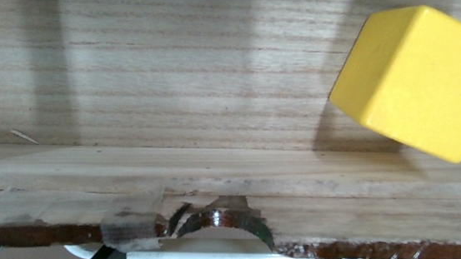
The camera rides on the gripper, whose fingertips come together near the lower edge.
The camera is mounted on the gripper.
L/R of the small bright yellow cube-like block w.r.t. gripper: Right
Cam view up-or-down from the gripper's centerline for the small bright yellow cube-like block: Up
